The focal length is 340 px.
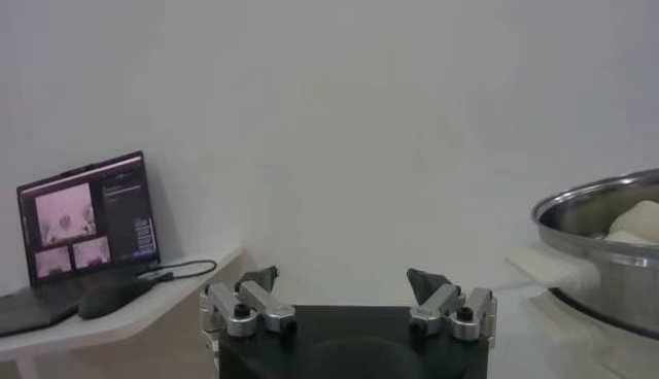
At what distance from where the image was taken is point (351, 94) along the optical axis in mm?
687

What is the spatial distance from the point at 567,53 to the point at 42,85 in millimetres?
1154

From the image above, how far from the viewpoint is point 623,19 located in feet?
1.931

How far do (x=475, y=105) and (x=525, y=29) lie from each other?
0.526 ft

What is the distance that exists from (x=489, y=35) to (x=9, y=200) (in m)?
1.186

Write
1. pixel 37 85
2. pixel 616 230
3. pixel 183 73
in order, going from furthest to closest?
pixel 37 85 → pixel 183 73 → pixel 616 230

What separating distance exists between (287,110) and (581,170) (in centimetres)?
57.9

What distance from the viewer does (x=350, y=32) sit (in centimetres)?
67.5

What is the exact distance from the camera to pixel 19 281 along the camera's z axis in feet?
2.846

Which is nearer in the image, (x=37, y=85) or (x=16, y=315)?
(x=16, y=315)

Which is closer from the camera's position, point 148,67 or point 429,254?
point 429,254

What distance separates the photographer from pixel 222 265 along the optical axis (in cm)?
64.5

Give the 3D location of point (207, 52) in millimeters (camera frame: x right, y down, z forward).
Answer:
(-269, -302, 733)

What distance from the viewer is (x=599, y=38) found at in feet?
1.971

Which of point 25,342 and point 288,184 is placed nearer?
point 25,342

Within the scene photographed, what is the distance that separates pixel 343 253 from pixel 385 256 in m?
0.088

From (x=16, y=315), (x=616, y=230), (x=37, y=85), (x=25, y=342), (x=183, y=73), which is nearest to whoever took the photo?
(x=616, y=230)

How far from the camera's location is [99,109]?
2.607 ft

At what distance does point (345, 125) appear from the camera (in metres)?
0.695

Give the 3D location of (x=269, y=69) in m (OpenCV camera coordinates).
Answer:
(-0.131, -0.256, 0.713)

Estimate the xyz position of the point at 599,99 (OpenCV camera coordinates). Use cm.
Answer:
(48.9, -16.6, 61.0)

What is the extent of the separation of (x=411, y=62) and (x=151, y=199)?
0.649m

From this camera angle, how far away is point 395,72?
0.668 meters
